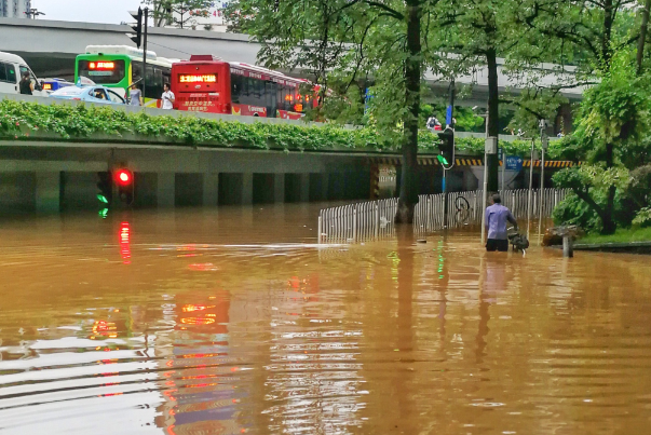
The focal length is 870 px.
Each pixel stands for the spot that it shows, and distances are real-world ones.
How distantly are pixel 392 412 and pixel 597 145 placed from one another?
16.1 metres

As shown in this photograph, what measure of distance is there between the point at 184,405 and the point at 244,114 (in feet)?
103

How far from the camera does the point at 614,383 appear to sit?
23.3 ft

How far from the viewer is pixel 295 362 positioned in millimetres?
7816

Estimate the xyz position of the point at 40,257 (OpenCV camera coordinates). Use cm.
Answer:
(-532, 75, 1627)

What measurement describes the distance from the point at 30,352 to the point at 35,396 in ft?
5.15

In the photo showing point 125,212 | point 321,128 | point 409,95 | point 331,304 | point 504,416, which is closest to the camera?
point 504,416

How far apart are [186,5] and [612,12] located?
48890 millimetres

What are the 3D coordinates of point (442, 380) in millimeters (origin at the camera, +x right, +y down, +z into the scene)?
(964, 1348, 7203)

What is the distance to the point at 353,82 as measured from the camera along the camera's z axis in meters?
25.2

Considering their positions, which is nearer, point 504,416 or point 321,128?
point 504,416

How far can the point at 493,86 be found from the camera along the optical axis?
2883 cm

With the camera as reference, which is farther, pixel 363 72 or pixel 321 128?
pixel 321 128

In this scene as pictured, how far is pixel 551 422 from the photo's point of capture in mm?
6070

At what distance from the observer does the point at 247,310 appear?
1051 cm

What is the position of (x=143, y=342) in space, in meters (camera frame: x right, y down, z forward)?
(-1.79, 1.23, 8.57)

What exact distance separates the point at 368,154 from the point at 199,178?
8974 mm

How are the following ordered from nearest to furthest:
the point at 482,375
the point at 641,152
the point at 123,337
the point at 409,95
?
the point at 482,375 → the point at 123,337 → the point at 641,152 → the point at 409,95

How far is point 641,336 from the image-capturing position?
9.21 metres

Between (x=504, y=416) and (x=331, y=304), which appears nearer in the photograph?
(x=504, y=416)

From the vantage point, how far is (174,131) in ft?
99.0

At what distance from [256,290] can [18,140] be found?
15248 millimetres

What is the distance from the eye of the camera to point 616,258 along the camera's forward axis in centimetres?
1820
